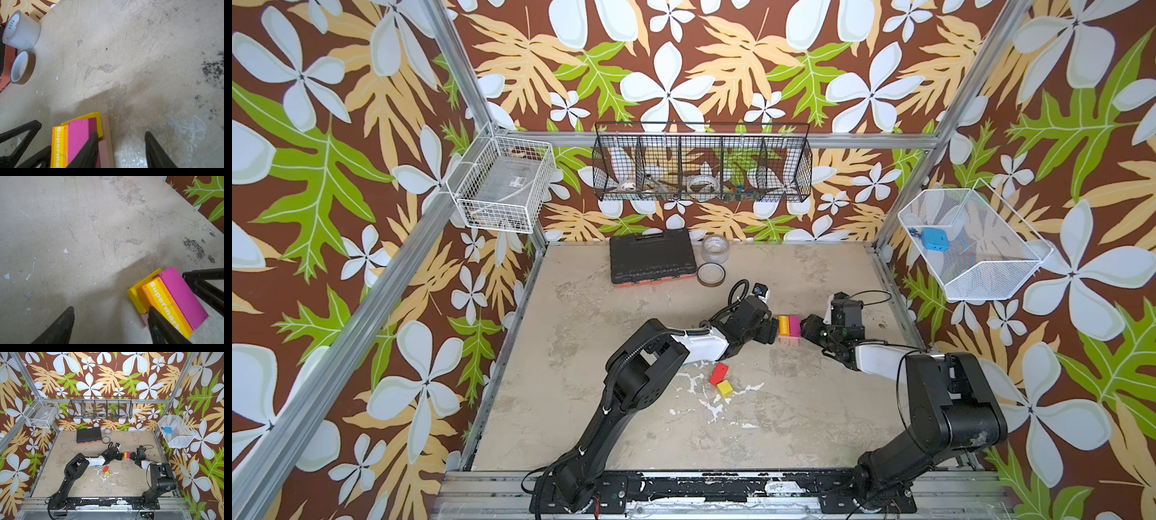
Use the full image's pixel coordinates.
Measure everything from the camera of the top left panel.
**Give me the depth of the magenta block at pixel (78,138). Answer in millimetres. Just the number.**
101

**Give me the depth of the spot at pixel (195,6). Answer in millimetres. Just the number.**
110

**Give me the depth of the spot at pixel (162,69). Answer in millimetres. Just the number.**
115

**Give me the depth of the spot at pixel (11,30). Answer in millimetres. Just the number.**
307

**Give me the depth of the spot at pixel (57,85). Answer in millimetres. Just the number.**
212

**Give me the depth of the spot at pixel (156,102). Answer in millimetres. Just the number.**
111

